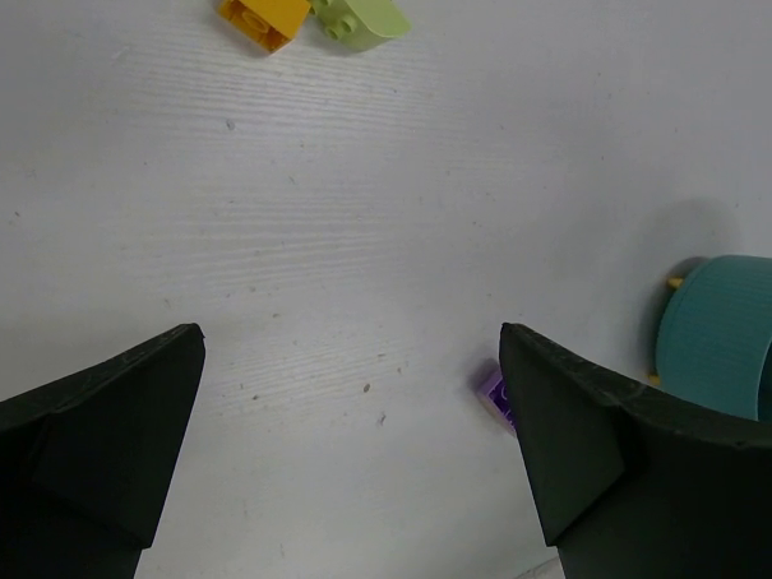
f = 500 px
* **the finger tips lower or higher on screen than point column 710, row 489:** Higher.
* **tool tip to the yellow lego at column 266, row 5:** 15.5 cm.
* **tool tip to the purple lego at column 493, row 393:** 21.6 cm.
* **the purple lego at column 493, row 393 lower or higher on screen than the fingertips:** Lower.
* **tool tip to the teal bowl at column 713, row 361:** 35.3 cm.
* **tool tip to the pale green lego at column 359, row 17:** 16.3 cm.
